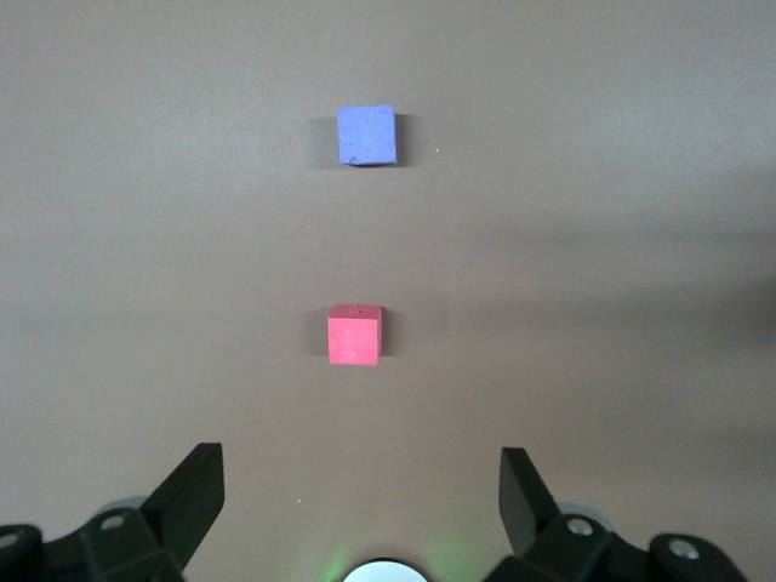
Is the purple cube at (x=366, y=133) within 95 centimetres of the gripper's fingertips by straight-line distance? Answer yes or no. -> Yes
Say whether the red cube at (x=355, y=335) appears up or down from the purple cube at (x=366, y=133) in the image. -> down
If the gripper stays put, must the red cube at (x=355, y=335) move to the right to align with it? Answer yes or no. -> Yes
